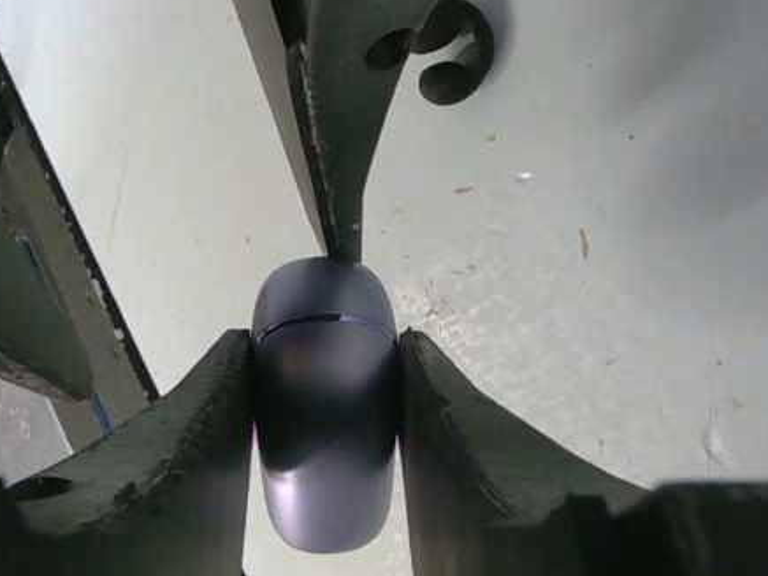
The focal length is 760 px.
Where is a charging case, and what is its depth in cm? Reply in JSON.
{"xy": [326, 420], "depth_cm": 12.5}
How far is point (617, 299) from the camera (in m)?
0.182
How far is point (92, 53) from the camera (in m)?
0.337
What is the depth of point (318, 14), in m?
0.085
